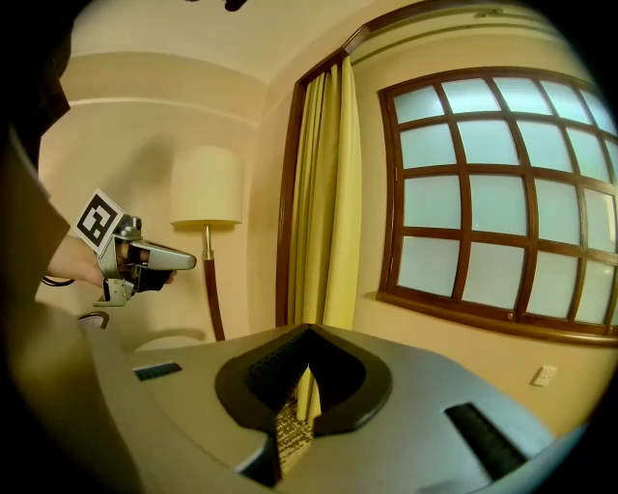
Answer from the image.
Farther one, the lamp at 208,188 or the surface at 232,298?
The surface at 232,298 is the more distant one.
Looking at this photo, what's the depth of the surface at 231,285?
42.8 inches.
I'm wondering how far the surface at 349,234 is from the lamp at 208,188.
It comes to 27.1 inches.
Depth estimate for the surface at 208,216, please.
Depth: 24.1 inches.
Out of the surface at 444,254 and the surface at 413,282, which one is the farther away?
Farther: the surface at 413,282
